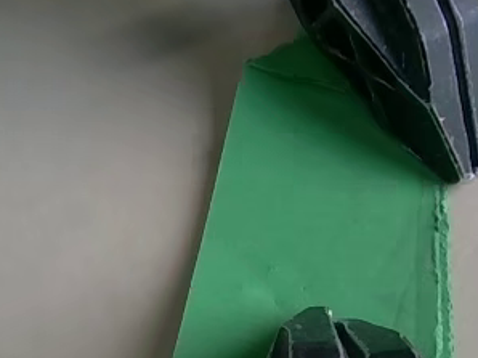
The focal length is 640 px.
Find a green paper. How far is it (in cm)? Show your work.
Location: (328, 217)
Endpoints: (201, 248), (450, 310)
Size in the image = sqrt((450 - 201)**2 + (310 - 248)**2) = 257 px
Actual size ~ 4.6 cm
Distance from the camera = focal length * actual size / size in the image = 640 * 4.6 / 257 = 11.5 cm
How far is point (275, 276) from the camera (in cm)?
11.5
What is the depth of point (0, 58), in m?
0.137
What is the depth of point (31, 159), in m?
0.126
